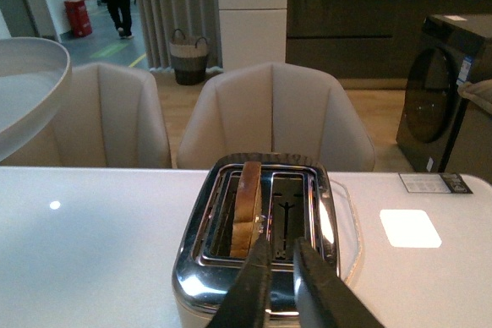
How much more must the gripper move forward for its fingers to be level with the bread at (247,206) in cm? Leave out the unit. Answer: 19.0
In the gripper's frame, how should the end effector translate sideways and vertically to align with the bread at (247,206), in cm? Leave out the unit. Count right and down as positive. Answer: -1.4, 12.3
